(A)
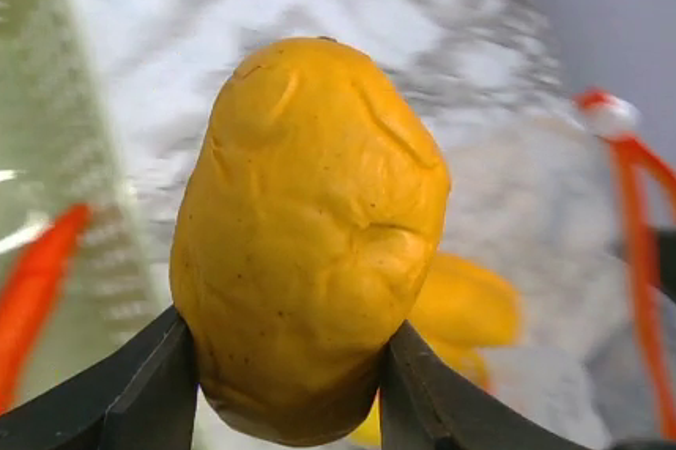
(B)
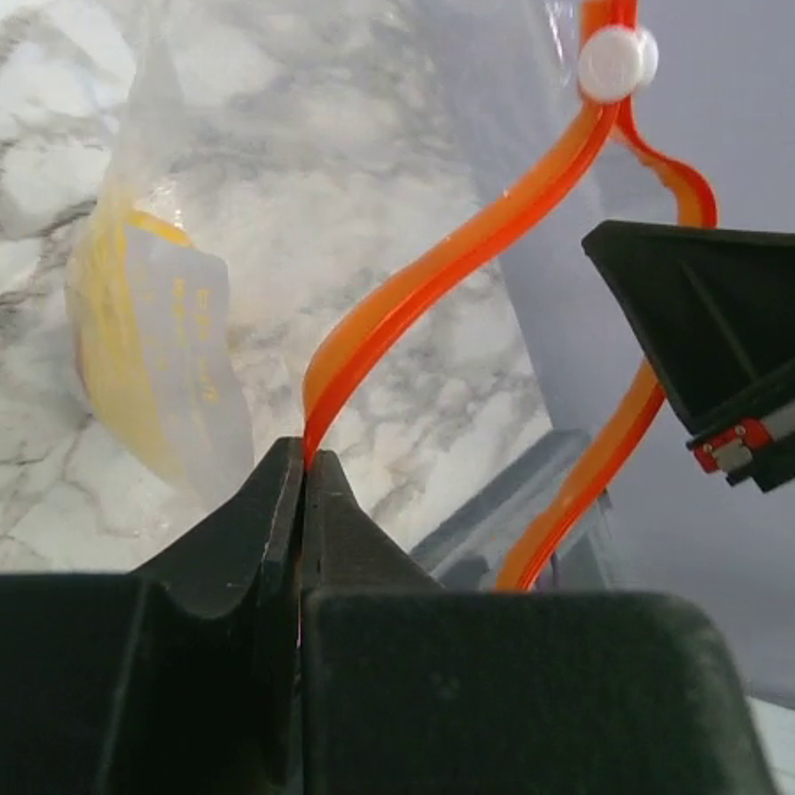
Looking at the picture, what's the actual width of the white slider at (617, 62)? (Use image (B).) 16 millimeters
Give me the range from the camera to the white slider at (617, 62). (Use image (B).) 146 millimeters
